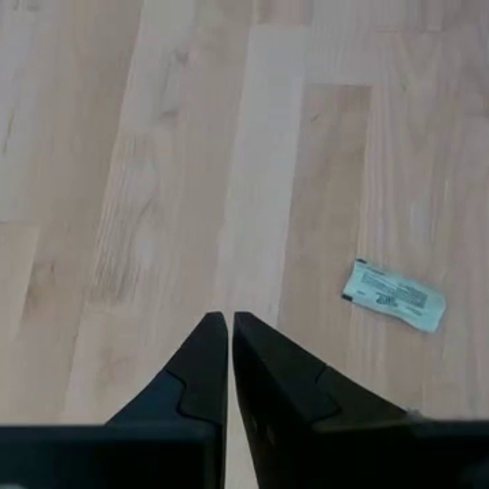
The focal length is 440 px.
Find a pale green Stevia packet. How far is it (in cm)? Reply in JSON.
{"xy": [378, 290], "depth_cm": 28.8}
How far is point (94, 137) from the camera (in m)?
0.352
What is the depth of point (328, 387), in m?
0.067
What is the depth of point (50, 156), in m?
0.355
